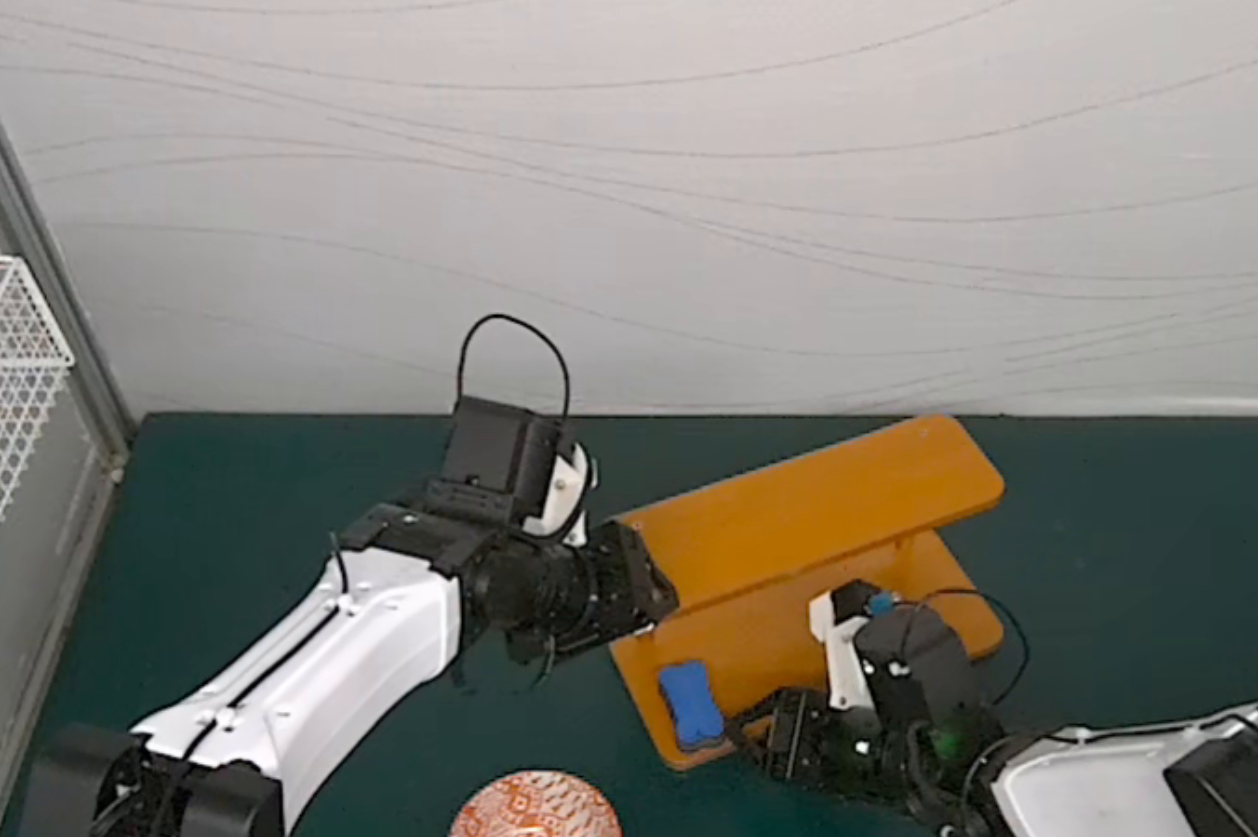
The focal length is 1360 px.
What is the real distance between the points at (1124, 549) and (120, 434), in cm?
90.3
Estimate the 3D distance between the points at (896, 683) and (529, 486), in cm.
24.9
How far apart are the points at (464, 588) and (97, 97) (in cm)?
59.1
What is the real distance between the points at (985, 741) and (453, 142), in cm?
61.6
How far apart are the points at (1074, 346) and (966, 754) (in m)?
0.520
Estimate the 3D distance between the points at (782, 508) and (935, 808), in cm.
29.1
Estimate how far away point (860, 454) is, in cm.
102.3
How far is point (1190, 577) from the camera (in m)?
1.144
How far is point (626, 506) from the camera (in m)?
0.981
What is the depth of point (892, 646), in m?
0.816
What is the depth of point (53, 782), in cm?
50.3
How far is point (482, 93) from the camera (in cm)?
102.0
